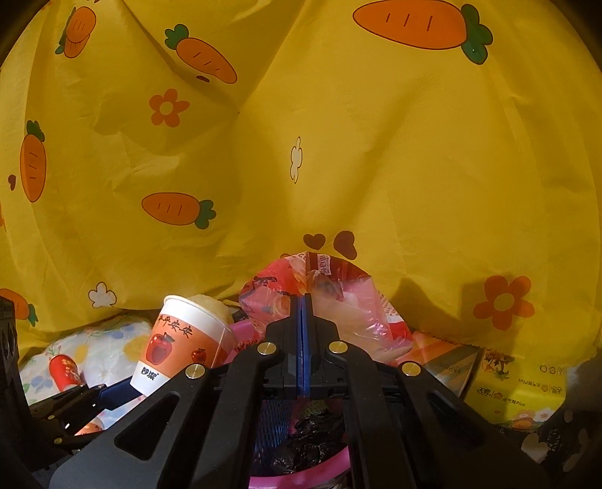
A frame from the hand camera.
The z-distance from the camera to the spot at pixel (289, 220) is 15.6 inches.
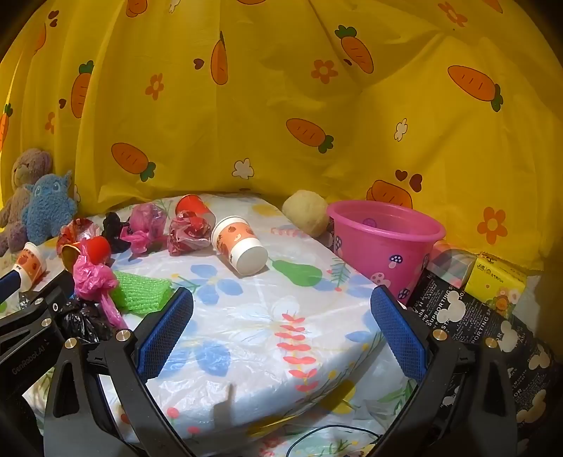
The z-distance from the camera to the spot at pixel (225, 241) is 12.8 inches.
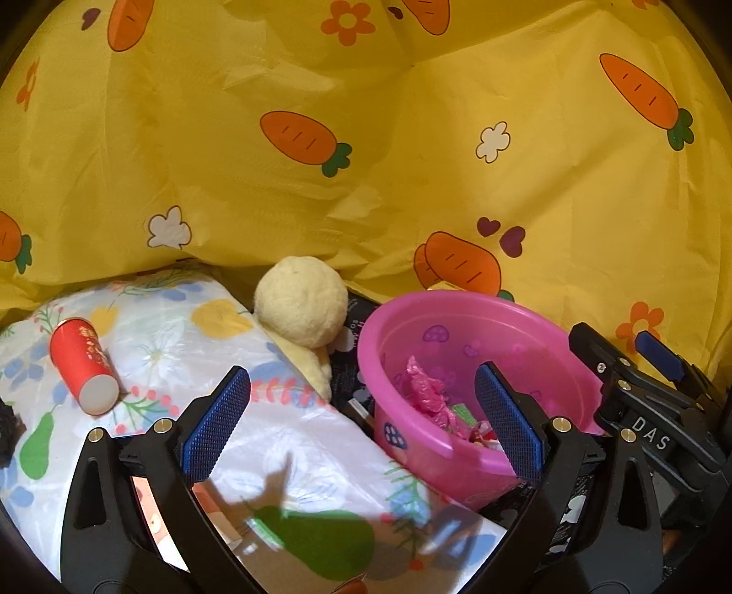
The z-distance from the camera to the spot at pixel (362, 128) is 16.9 inches.
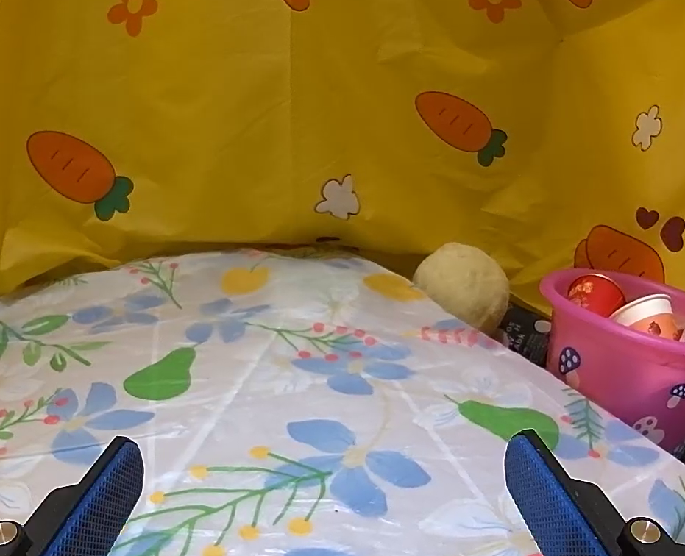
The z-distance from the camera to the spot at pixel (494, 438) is 12.0 inches.
